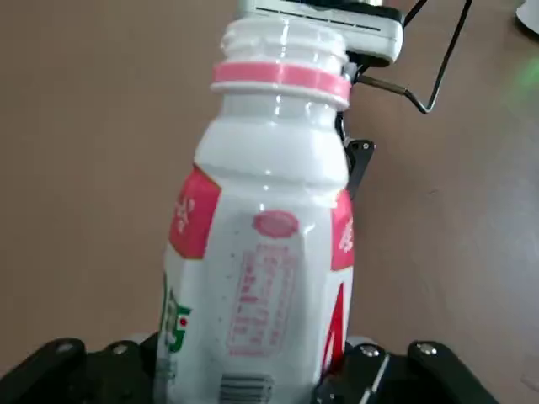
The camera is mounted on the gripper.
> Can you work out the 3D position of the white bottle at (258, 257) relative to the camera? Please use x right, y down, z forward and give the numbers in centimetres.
(-0.3, 1.3, 8.5)
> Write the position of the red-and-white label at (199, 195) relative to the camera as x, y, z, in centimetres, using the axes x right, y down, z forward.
(-1.9, -0.3, 8.7)
